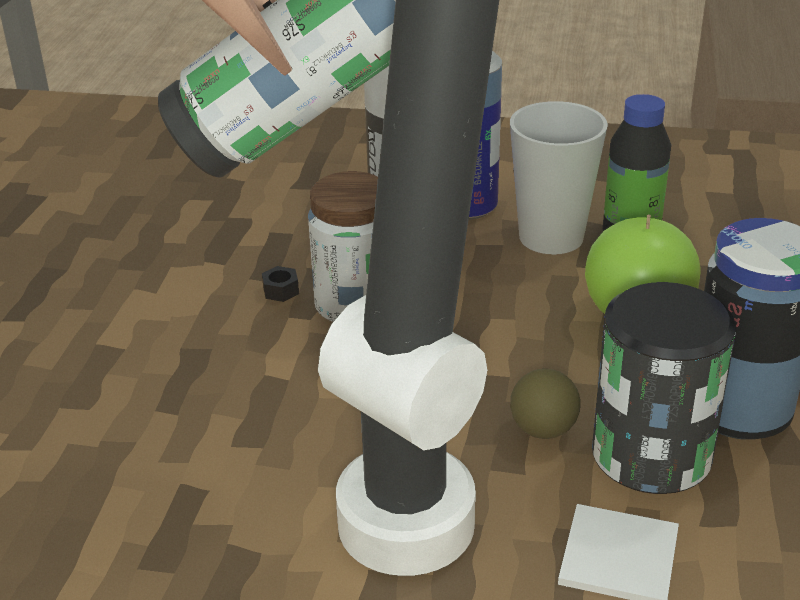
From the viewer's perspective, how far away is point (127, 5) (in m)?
3.796

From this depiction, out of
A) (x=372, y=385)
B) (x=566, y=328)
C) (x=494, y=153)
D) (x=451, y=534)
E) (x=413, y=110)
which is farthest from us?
(x=494, y=153)

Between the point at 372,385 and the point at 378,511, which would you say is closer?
the point at 372,385

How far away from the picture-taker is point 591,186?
2.977ft

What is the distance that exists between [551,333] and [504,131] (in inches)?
12.44

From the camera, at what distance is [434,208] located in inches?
22.07

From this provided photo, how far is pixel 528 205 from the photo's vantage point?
3.000 feet

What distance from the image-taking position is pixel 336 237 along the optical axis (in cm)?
81.2

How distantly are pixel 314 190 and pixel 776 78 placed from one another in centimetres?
189.7

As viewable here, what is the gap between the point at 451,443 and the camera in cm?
75.6

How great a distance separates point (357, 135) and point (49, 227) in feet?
0.969

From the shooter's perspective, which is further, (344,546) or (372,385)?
(344,546)

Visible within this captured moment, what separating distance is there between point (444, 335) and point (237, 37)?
195 millimetres

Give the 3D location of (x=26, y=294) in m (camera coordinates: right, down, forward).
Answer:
(-0.285, -0.004, 0.904)

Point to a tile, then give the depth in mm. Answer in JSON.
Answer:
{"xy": [619, 554], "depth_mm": 669}

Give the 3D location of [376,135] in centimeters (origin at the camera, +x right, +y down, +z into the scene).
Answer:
(-1.8, -12.4, 89.1)

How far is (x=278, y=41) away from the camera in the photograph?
0.619 meters

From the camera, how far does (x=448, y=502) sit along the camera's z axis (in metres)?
0.664

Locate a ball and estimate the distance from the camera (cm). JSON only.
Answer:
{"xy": [545, 403], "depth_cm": 73.0}
